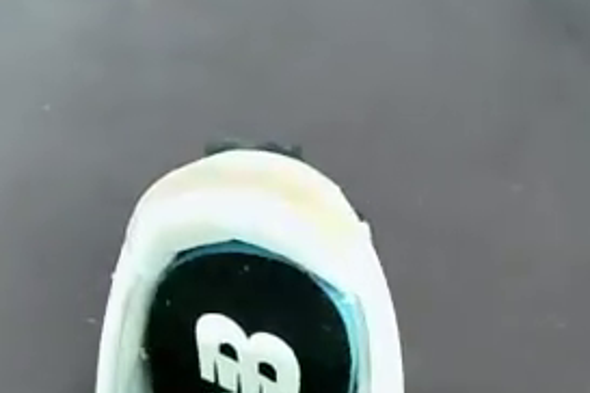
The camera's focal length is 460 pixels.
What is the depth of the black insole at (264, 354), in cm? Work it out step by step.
Physical size ≈ 5.7 cm
Opposite edges: (148, 358), (351, 352)
Size in the image = √((351 - 148)² + (358 - 352)²) = 203 px
Depth = focal length · physical size / size in the image = 460 · 5.7 / 203 = 12.9 cm
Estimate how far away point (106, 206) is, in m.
0.209
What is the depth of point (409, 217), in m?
0.200
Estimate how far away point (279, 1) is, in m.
0.214
